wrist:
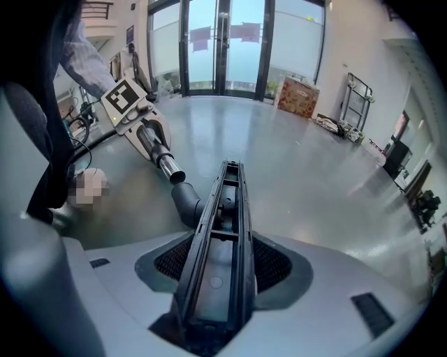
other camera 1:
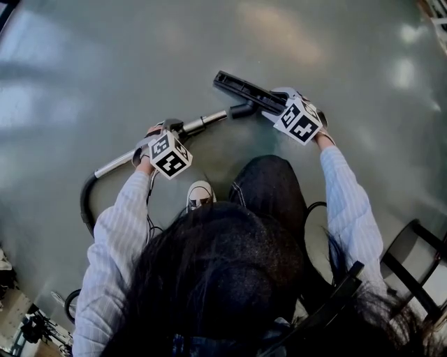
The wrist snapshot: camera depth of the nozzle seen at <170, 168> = 20 cm
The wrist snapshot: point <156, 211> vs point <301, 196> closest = point <156, 211>
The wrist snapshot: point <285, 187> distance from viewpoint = 22 cm
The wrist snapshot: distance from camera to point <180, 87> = 181 cm
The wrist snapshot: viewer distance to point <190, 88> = 182 cm
